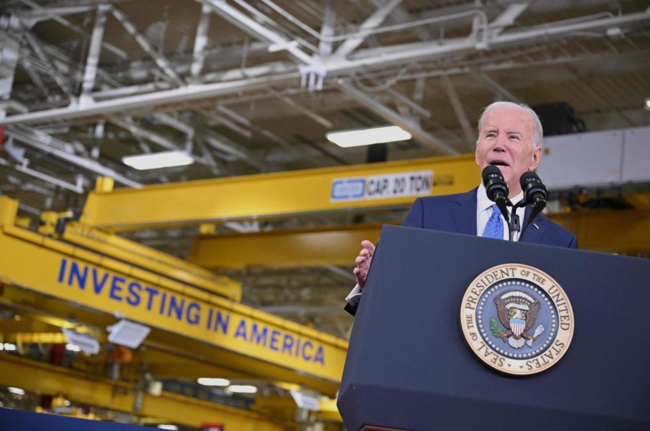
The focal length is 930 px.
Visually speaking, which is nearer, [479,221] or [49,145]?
[479,221]

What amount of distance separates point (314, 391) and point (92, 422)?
14.4 m

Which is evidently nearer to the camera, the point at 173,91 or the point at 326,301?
the point at 173,91

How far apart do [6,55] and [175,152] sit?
2.52 m

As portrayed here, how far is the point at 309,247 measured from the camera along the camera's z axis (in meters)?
12.1

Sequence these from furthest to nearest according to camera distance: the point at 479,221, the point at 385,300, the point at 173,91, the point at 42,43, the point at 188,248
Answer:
the point at 188,248, the point at 42,43, the point at 173,91, the point at 479,221, the point at 385,300

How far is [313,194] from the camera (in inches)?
414

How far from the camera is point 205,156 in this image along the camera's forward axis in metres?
15.7

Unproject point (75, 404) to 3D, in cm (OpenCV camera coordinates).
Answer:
(-542, 409, 2017)

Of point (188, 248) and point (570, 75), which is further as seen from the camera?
point (188, 248)

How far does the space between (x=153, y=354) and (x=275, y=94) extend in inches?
308

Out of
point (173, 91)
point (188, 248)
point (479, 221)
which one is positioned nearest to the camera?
point (479, 221)

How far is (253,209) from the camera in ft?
36.2

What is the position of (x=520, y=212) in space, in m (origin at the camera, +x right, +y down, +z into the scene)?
(0.52, -0.01, 2.46)

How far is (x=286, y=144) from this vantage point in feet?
52.0

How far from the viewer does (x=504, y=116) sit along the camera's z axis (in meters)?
2.46

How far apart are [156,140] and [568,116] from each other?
7.86 m

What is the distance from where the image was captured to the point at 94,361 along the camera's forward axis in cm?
1806

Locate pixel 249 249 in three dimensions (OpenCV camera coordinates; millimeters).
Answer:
(-1031, 458, 12672)

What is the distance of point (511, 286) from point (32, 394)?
20.2m

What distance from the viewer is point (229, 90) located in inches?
429

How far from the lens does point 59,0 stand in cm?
1226

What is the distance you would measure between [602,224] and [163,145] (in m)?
8.22
